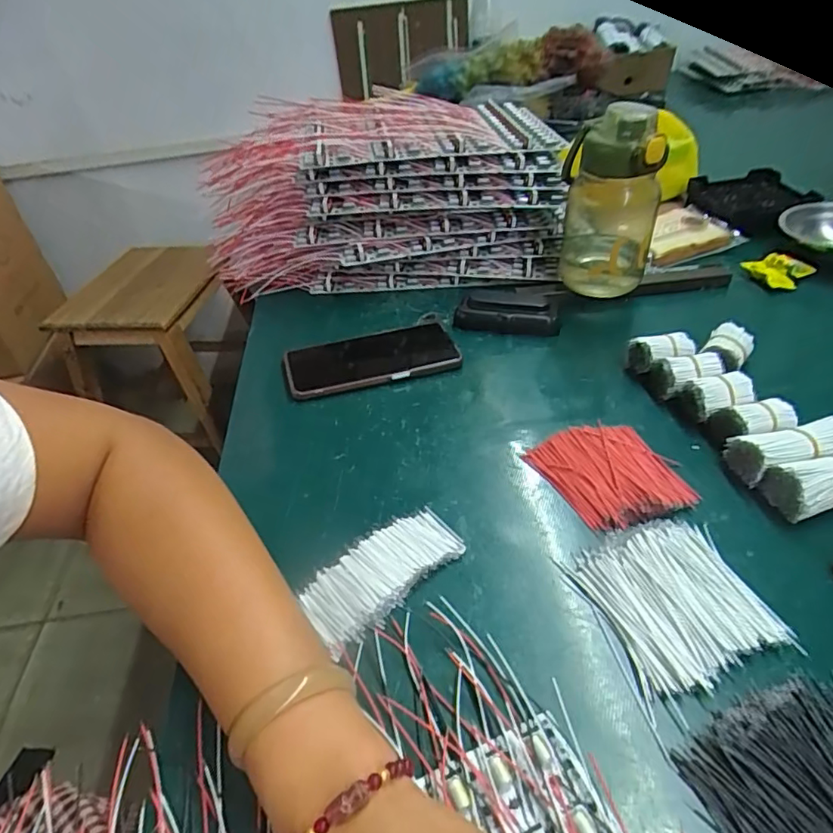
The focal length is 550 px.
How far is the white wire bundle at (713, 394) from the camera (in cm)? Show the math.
Opposite edges: (680, 408), (751, 380)
Real size: about 6.1 cm
Size in the image = sqrt((751 - 680)^2 + (408 - 380)^2) = 76 px
Distance from the camera = focal length * real size / size in the image = 550 * 6.1 / 76 = 44.1 cm
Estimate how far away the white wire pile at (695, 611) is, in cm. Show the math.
Opposite edges: (610, 534), (713, 690)
Real size: about 11.1 cm
Size in the image = sqrt((713 - 610)^2 + (690 - 534)^2) = 187 px
Distance from the camera = focal length * real size / size in the image = 550 * 11.1 / 187 = 32.6 cm
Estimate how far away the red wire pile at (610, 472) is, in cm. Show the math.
Opposite edges: (522, 455), (699, 499)
Real size: about 13.4 cm
Size in the image = sqrt((699 - 522)^2 + (499 - 455)^2) = 182 px
Distance from the camera = focal length * real size / size in the image = 550 * 13.4 / 182 = 40.5 cm
